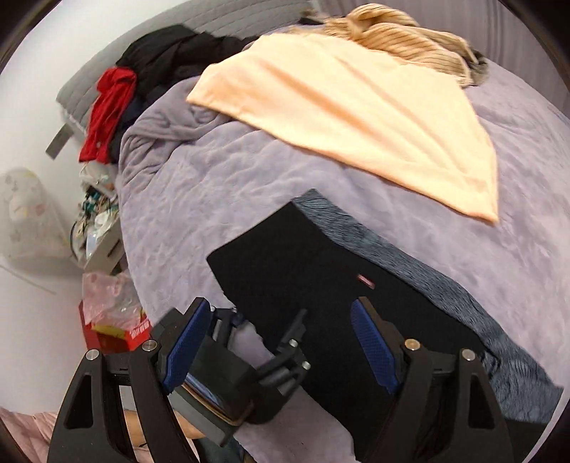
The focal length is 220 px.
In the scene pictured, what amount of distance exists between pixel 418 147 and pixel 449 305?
0.26m

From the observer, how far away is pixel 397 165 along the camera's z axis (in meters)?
0.29

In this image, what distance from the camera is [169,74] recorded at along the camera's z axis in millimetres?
474

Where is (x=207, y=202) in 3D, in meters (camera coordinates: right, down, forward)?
(-0.133, -0.075, 0.388)

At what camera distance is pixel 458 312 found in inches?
7.15

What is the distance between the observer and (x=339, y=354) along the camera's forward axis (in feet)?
0.69

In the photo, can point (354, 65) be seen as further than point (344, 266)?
Yes

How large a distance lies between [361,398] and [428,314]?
11.9 cm

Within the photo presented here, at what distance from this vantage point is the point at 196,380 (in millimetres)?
140

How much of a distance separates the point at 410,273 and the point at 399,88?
420mm

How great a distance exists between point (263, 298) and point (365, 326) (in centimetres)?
18.3

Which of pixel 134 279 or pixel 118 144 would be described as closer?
pixel 134 279

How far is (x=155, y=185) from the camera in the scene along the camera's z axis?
18.55 inches

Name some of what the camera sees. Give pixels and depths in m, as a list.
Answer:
- pants (303, 271): 0.264 m
- red box (118, 331): 0.774 m

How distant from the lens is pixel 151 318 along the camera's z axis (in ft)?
1.04

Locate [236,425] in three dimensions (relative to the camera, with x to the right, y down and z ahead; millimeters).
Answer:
(-38, 161, 142)

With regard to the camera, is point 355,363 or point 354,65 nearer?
point 355,363

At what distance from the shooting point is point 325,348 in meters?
0.22
